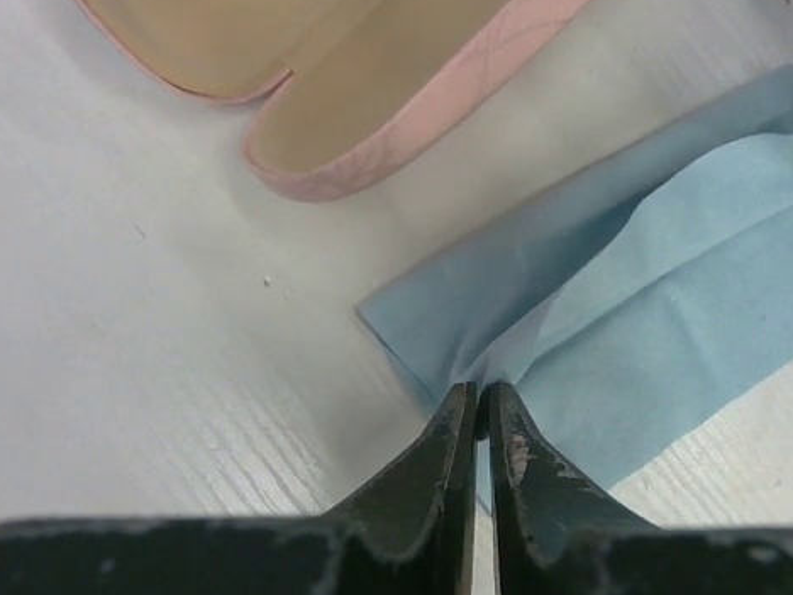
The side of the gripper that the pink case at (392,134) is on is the left.
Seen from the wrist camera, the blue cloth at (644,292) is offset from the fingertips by 4 cm to the right.
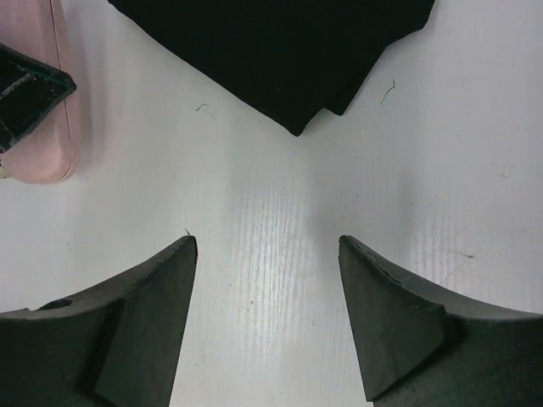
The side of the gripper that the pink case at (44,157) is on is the left.
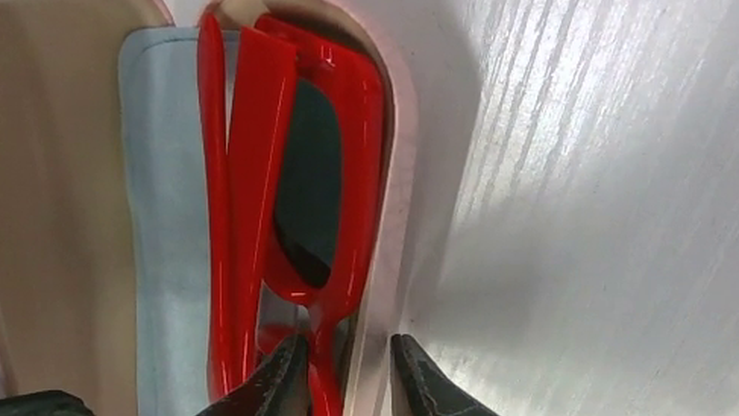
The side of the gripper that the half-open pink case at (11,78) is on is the left.
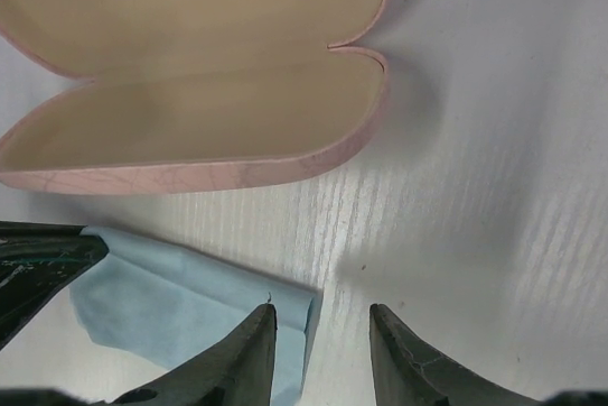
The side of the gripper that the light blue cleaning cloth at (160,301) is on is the left.
